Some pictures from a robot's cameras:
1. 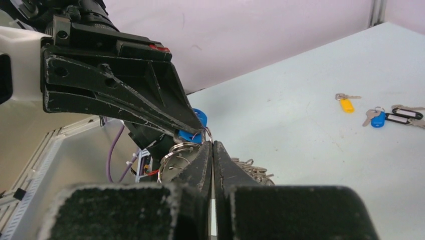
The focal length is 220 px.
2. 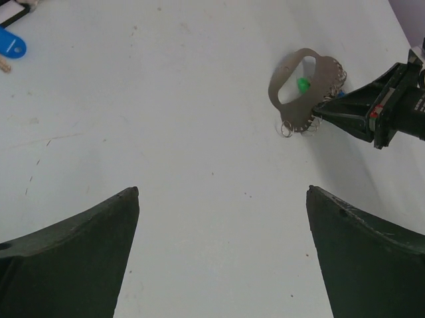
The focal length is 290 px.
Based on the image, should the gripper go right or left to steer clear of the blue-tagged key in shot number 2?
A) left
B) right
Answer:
B
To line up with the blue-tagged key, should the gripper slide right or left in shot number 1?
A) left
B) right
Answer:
B
